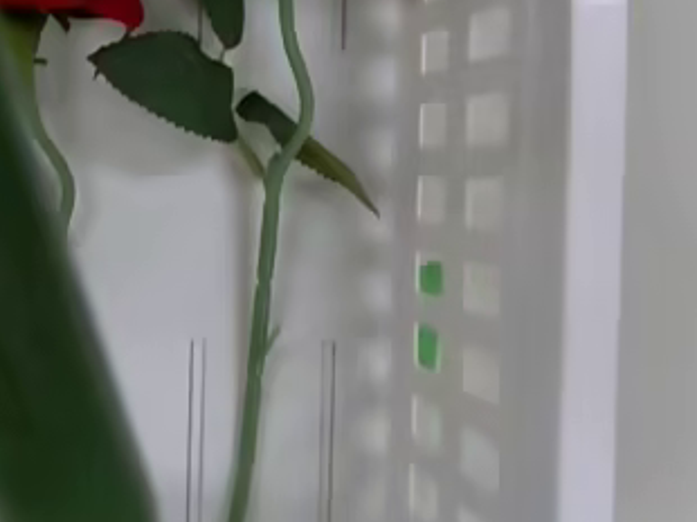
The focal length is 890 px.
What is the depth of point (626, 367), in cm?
33.6
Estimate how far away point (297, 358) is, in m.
0.31
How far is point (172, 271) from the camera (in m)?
0.31
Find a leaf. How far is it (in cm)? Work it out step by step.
Location: (174, 77)
Opposite edges: (112, 45), (230, 104)
Size in pixels = √((230 − 112)² + (104 − 45)²) = 132 px
Actual size ≈ 4.3 cm
Depth = focal length × actual size ÷ size in pixels = 890 × 4.3 ÷ 132 = 29.0 cm
